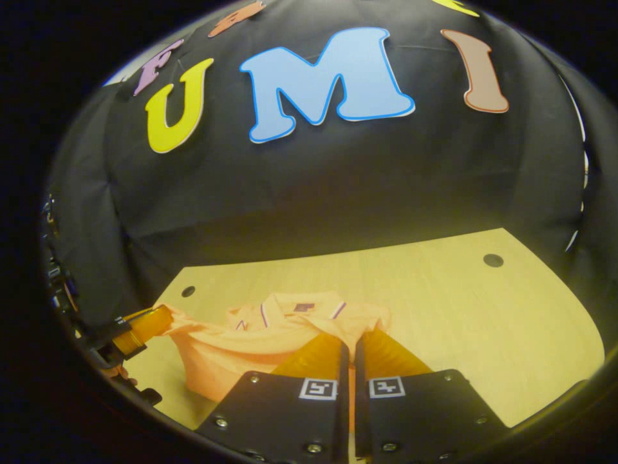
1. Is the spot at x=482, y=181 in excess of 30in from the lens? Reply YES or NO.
NO
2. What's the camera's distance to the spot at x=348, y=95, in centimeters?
Roughly 31.2cm
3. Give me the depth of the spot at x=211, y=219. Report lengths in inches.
Roughly 20.8in
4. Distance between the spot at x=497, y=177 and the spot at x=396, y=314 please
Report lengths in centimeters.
Roughly 45.2cm
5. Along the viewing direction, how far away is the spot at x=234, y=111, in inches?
Roughly 15.0in
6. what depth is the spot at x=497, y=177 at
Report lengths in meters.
Roughly 0.330m
